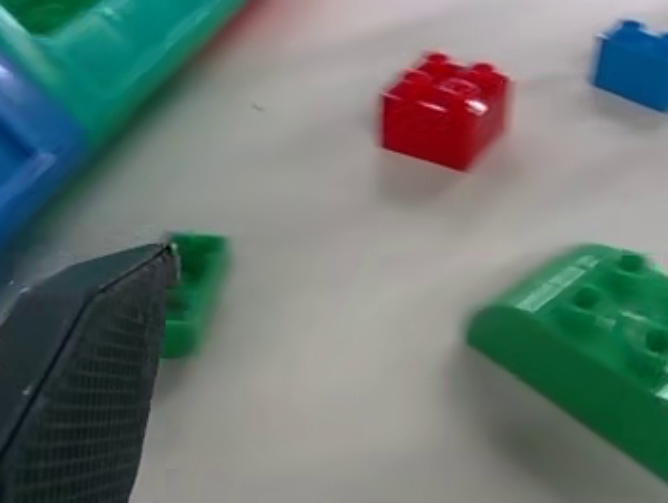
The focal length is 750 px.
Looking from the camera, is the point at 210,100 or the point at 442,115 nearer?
the point at 442,115

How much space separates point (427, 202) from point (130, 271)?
0.140 meters

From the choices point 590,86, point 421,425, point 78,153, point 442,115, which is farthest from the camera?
point 590,86

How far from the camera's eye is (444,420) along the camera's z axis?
6.03 inches

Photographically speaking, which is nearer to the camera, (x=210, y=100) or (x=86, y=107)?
(x=86, y=107)

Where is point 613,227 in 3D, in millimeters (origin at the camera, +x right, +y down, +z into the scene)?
(77, -7, 202)

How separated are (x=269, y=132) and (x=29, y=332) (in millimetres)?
186

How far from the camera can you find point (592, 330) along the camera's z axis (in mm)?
146

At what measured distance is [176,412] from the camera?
0.156m

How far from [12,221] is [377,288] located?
8.5cm

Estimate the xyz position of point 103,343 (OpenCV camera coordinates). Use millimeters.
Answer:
(-23, 9, 77)

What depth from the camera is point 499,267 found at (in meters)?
0.191

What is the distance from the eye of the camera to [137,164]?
0.785ft

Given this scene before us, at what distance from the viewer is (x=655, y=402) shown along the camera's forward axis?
132 millimetres

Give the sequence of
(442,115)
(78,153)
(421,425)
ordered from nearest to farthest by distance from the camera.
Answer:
1. (421,425)
2. (78,153)
3. (442,115)

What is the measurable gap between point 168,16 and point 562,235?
14.2 cm

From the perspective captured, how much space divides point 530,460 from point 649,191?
4.23 inches

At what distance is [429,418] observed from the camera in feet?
0.505

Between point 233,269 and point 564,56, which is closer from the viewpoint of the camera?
point 233,269

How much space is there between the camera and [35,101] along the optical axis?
18.2 cm

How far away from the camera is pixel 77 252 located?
0.667 feet

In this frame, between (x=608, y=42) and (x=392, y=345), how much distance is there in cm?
15.4

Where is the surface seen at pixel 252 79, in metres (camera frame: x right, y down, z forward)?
(-0.031, -0.066, 0.285)
